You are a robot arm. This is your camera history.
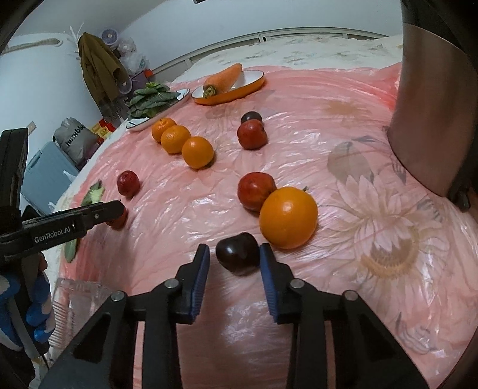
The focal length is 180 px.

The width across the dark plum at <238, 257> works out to three centimetres.
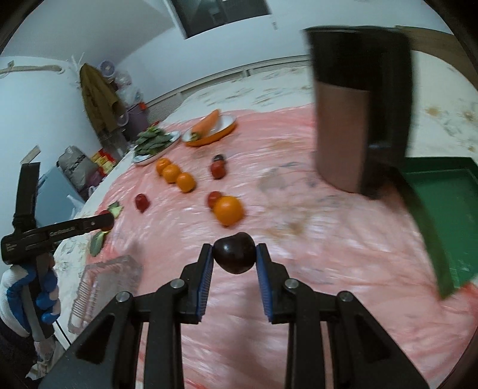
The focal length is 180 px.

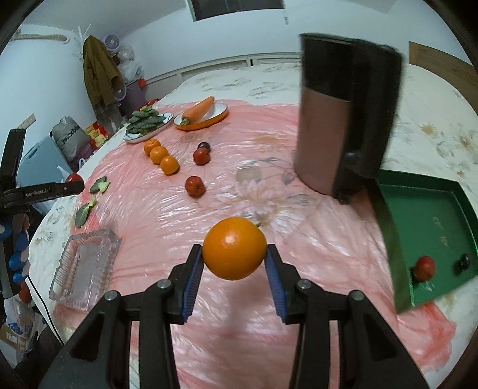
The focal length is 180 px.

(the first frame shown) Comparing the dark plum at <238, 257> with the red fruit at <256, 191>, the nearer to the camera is the dark plum.
